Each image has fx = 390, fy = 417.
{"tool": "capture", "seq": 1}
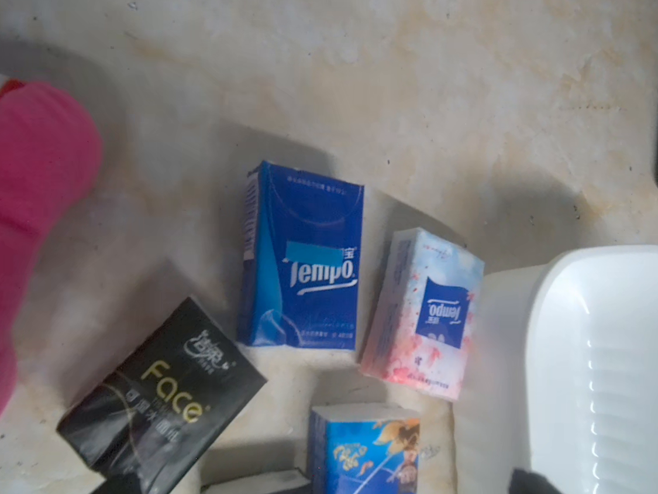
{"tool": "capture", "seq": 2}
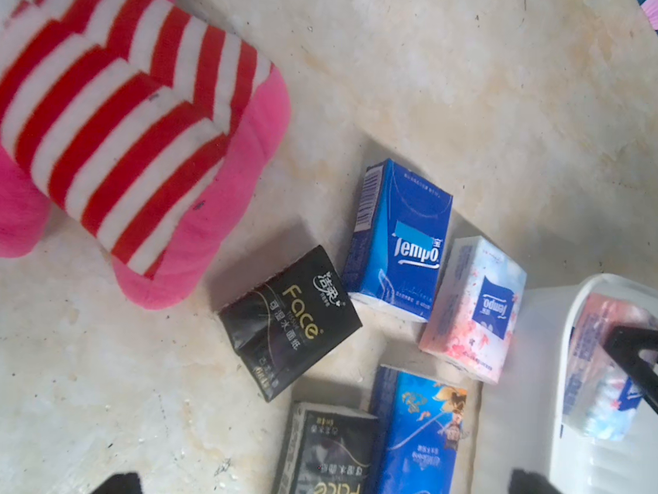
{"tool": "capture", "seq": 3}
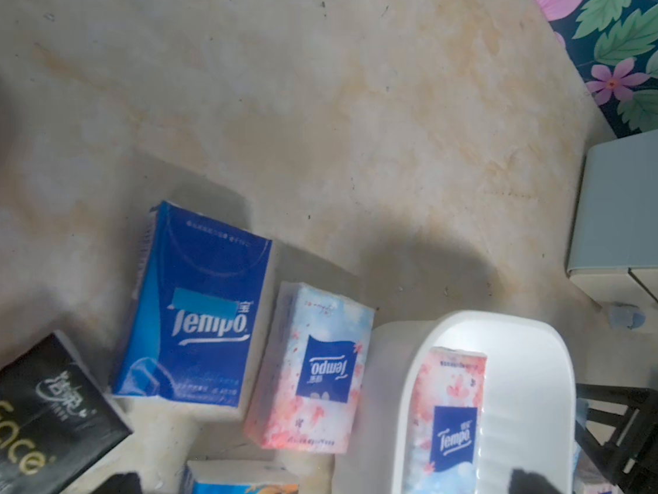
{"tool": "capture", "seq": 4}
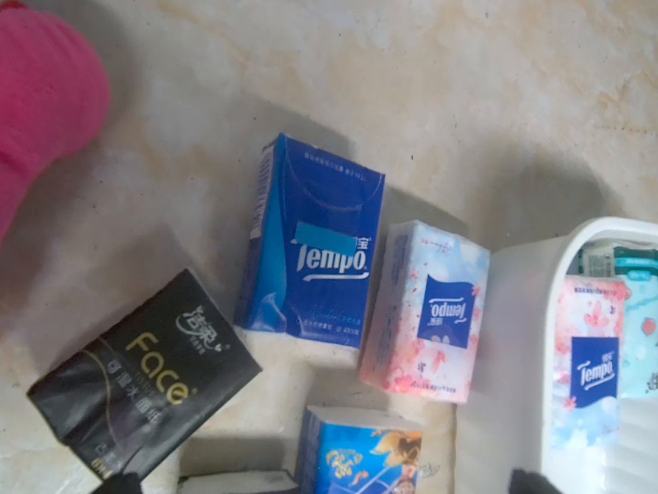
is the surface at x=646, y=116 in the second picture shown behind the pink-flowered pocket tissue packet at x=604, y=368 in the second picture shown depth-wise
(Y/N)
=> Y
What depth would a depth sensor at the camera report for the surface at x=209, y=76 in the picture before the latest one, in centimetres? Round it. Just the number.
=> 20
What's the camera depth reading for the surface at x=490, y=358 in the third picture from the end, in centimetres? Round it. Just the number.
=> 24
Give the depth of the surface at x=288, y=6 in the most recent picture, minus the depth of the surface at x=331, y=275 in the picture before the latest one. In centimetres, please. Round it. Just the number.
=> -4
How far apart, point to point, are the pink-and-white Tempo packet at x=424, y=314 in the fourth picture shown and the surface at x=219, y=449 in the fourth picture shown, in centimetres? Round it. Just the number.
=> 11
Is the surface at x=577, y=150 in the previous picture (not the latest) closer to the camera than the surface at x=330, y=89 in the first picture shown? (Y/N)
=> N
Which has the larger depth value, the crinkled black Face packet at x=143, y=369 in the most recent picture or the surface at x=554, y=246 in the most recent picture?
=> surface at x=554, y=246 in the most recent picture
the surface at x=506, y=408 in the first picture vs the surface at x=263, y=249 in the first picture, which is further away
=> surface at x=506, y=408 in the first picture
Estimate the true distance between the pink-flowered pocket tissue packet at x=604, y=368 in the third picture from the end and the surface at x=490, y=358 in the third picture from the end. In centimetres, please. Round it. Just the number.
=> 7
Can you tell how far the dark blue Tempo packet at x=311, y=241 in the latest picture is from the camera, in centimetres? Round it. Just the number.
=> 16
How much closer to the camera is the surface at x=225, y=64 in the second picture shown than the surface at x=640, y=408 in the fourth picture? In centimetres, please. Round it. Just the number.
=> 11
